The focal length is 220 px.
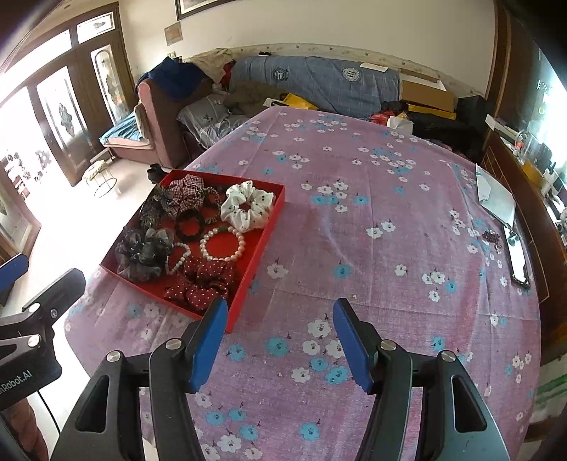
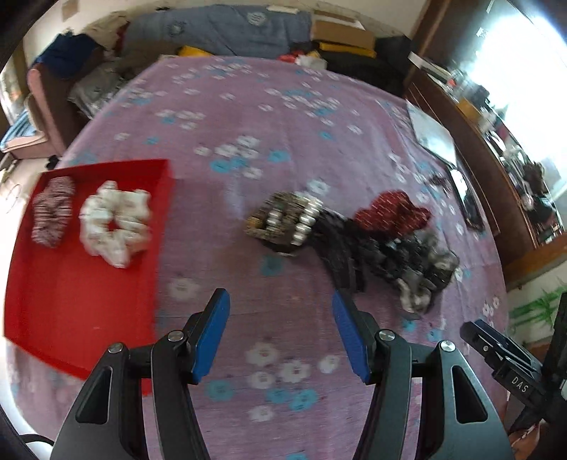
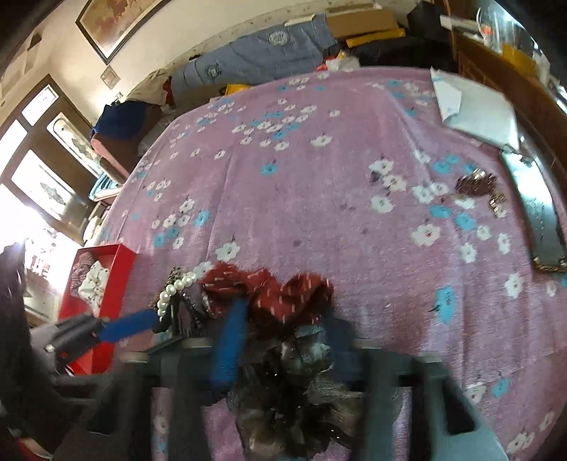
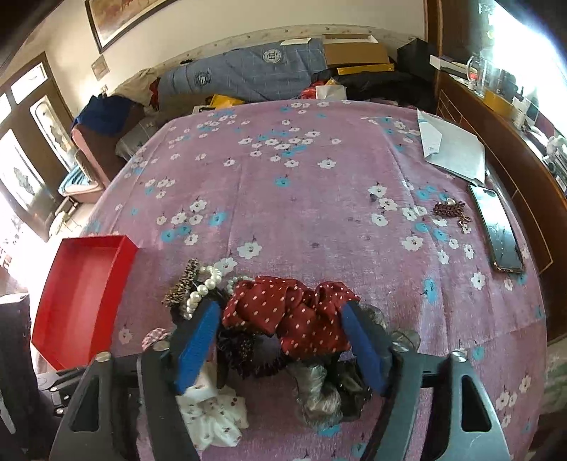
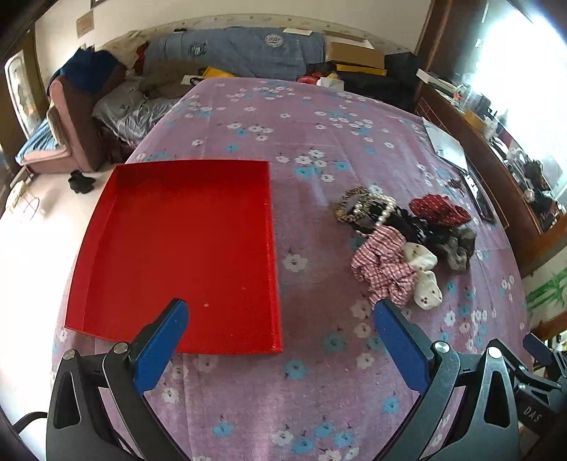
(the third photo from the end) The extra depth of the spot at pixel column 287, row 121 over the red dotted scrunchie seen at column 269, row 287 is 0.19 meters.
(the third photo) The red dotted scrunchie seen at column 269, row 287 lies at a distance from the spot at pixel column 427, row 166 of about 0.21 meters.
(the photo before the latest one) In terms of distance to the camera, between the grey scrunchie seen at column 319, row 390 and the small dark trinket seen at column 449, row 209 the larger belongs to the small dark trinket.
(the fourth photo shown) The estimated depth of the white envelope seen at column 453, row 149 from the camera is 0.29 meters.
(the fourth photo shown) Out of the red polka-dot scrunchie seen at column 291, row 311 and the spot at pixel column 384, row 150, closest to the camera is the red polka-dot scrunchie seen at column 291, row 311.
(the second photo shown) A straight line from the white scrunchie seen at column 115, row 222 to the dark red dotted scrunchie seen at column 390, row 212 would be 0.28 meters long.
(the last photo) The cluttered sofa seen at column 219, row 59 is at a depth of 1.12 meters.
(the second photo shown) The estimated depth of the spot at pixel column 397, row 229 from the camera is 0.21 meters.
